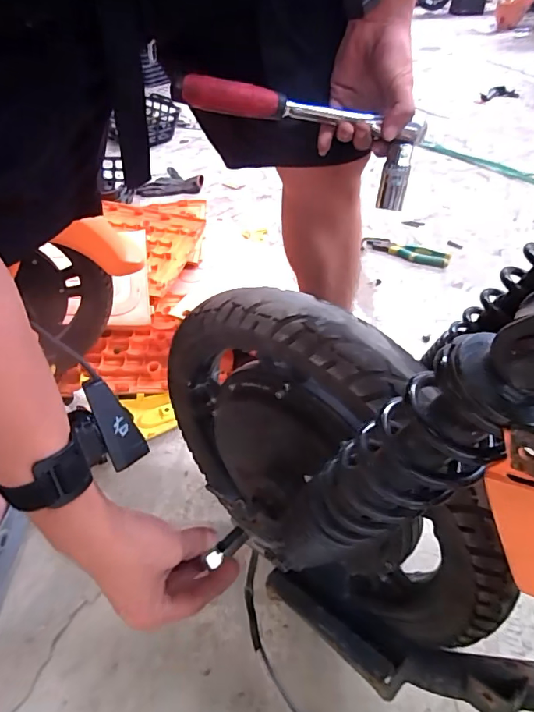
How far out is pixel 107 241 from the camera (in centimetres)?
65.8

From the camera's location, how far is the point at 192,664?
0.53 meters

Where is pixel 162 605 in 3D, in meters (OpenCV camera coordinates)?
(-0.080, 0.186, 0.355)

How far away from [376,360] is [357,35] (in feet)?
1.02

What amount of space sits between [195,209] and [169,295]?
0.37 m

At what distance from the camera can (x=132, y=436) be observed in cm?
34.3

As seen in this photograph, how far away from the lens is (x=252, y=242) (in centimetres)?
115.5

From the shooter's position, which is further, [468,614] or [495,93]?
[495,93]

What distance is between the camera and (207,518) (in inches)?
25.19

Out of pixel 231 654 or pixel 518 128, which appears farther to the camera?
pixel 518 128

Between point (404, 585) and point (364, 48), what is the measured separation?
50.7cm

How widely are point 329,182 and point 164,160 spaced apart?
1244 mm

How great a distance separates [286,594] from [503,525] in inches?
8.83

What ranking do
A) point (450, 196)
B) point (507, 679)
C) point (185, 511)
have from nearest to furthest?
1. point (507, 679)
2. point (185, 511)
3. point (450, 196)

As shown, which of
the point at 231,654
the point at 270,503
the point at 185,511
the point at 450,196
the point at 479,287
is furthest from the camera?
the point at 450,196

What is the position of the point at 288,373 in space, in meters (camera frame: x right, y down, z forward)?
(0.018, 0.014, 0.407)

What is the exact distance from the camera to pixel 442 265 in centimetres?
106.3

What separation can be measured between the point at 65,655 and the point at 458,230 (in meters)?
1.19

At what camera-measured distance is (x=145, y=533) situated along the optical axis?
34.4cm

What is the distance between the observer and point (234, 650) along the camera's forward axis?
0.53 metres

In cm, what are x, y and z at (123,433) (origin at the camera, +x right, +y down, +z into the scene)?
(-10.7, 5.7, 33.7)

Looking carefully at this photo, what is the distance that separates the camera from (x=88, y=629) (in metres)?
0.54

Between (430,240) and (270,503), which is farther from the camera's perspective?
(430,240)
